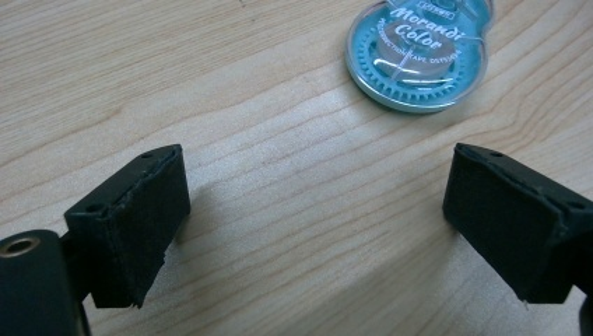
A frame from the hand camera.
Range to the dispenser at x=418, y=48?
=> Roughly 10.4 cm.
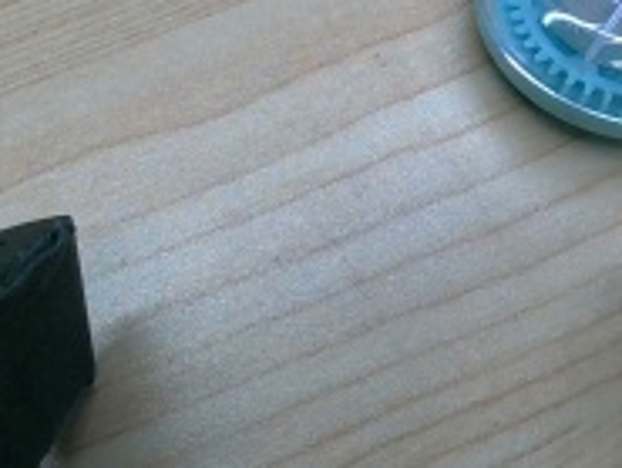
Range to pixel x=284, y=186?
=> Roughly 10.8 cm.
